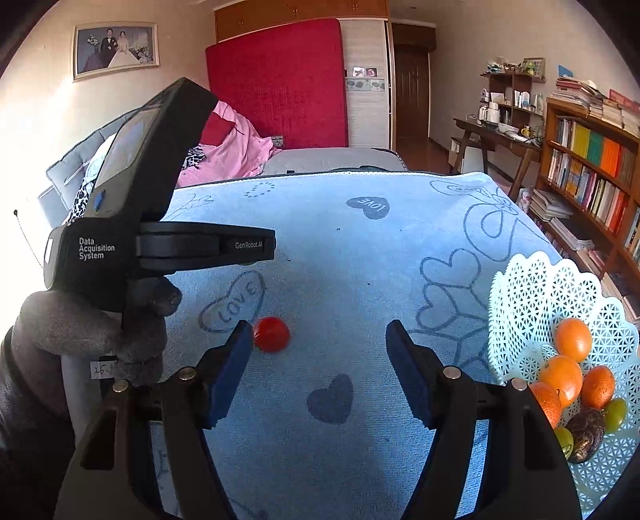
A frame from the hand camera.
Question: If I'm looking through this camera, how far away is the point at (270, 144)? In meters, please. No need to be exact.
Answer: 1.99 m

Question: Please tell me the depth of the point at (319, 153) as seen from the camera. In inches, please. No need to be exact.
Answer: 77 in

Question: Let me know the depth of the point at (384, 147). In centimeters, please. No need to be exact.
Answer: 305 cm

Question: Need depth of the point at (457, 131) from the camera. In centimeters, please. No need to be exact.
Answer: 296 cm

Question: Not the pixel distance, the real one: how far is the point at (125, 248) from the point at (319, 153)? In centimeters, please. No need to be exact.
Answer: 210 cm

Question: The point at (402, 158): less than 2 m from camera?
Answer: nope

